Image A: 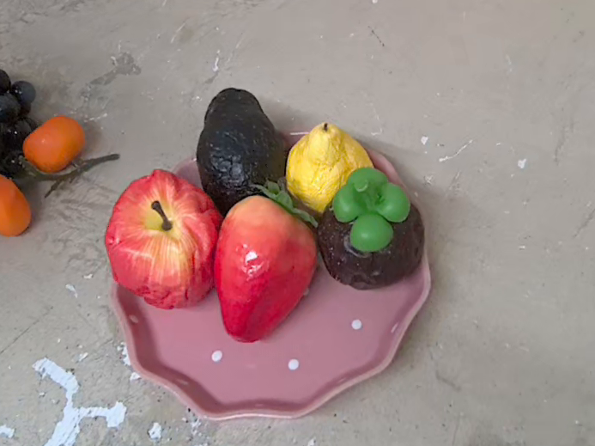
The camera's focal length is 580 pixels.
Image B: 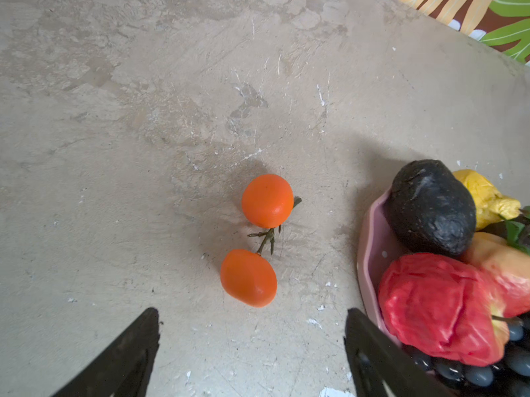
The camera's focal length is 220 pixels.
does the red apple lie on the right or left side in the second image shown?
Right.
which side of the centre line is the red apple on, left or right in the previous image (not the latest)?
Left.
